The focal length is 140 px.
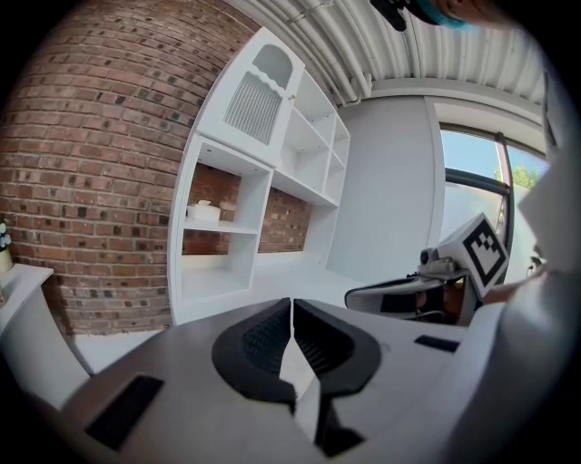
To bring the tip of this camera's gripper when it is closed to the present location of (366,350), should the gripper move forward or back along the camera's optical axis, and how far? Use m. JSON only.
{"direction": "back", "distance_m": 0.067}

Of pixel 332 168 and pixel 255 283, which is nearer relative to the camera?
pixel 255 283

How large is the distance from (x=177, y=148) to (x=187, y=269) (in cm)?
55.1

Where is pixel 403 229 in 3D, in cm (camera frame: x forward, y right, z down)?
(94.8, 93.9, -1.6)

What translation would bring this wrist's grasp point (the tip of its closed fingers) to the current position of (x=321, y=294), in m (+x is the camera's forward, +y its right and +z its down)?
(0.532, 0.150, 0.266)

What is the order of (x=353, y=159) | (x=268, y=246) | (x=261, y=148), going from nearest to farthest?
(x=261, y=148) < (x=268, y=246) < (x=353, y=159)

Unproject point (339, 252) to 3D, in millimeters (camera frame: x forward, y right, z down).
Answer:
(1230, 464, 195)

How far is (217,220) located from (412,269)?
4.548 ft

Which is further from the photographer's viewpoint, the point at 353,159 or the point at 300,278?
the point at 353,159

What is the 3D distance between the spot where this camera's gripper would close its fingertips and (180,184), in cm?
38.5

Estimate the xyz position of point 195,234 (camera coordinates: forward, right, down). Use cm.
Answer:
(60.6, -47.5, 1.3)

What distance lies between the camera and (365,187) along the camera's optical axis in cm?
114.4

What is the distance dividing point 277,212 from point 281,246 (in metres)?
0.29

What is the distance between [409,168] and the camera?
0.92 m

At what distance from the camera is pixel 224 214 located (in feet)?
2.31

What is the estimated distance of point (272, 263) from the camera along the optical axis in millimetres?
949

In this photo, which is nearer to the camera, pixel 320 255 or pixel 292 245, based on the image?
pixel 320 255

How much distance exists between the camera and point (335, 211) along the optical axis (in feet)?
3.50

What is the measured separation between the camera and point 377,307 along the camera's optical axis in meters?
0.12

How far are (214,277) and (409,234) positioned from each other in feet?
4.52

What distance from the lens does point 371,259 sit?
1074 millimetres

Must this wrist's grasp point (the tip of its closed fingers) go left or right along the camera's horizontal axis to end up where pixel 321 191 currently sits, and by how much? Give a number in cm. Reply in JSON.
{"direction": "right", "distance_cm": 18.4}

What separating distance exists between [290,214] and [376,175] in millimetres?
874

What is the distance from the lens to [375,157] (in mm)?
1097

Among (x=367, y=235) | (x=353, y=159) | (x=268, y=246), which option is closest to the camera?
(x=268, y=246)

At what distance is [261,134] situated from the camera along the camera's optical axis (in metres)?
0.41

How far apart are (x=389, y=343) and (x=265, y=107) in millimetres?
629
